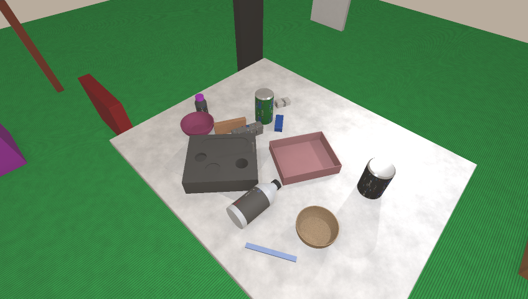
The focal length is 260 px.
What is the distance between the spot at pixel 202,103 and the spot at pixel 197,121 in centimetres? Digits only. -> 6.9
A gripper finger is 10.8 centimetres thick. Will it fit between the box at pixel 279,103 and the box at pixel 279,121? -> No.
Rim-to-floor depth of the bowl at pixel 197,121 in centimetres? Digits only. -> 3.9
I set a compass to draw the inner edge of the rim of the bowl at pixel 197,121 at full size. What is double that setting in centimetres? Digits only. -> 10.8
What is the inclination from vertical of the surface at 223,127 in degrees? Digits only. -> 1
